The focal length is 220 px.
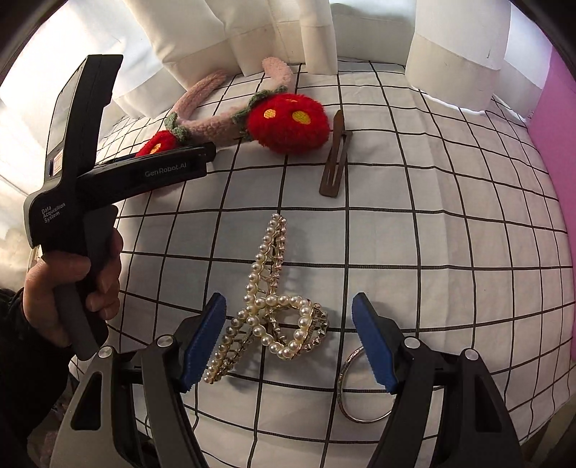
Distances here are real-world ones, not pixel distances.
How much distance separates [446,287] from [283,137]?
5.95 inches

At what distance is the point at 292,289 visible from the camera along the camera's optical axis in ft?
0.454

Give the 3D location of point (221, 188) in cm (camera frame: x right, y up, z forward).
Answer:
(-5.6, 4.7, 17.5)

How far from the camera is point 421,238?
0.129 metres

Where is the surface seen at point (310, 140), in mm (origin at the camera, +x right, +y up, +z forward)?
(15, 74, 144)

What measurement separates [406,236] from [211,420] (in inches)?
7.45

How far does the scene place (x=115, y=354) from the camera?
6.1 centimetres

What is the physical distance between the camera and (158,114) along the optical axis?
25.6cm

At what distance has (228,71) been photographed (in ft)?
0.770

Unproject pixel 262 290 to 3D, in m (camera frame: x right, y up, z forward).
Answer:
(-0.017, -0.029, 0.138)

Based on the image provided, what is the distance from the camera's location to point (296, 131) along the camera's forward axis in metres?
0.141

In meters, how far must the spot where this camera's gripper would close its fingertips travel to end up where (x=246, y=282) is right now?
0.036

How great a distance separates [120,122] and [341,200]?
0.480 meters

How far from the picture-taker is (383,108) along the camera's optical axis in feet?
0.561

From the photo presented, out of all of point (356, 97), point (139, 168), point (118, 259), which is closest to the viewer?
point (139, 168)

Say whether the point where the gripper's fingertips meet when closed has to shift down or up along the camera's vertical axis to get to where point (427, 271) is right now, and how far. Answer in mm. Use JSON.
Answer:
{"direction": "up", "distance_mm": 20}

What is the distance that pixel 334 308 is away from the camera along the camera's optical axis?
5.09 inches

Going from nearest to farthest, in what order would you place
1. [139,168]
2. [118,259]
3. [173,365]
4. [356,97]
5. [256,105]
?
[173,365] → [139,168] → [118,259] → [256,105] → [356,97]

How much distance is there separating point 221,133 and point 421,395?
0.723 ft

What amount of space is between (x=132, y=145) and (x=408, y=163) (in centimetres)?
35.0

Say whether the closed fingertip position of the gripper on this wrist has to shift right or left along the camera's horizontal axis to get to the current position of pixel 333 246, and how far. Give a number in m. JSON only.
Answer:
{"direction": "right", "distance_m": 0.027}

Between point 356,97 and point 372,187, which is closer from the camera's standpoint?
point 372,187

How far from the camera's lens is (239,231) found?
0.159 metres

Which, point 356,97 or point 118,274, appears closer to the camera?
point 118,274

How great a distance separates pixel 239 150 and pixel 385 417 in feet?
0.778

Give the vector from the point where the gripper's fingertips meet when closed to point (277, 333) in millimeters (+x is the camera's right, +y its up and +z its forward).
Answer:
(-8, -16, -4)
